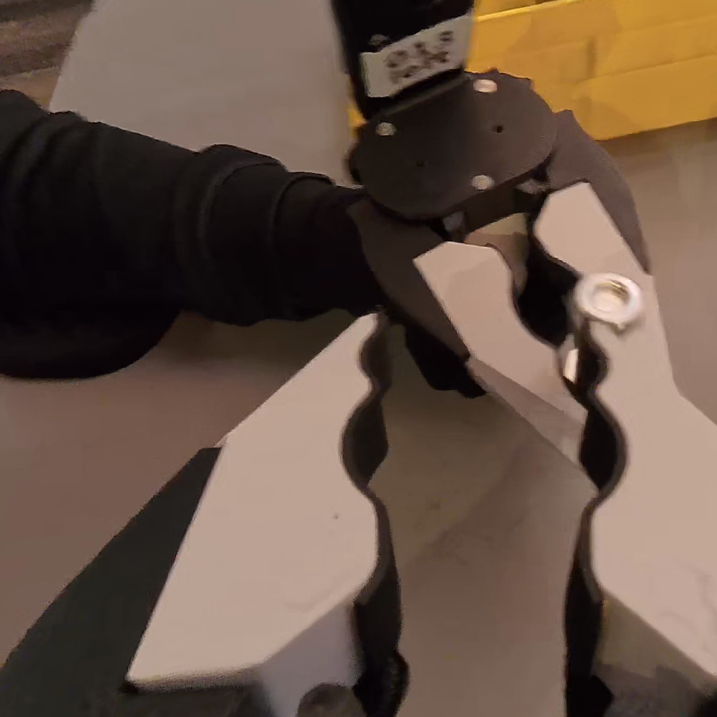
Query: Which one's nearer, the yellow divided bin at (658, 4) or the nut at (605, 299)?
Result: The nut
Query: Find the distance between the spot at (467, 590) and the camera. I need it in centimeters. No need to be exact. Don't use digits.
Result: Twenty-six centimetres
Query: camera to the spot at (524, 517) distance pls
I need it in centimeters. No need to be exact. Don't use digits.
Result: Twenty-seven centimetres
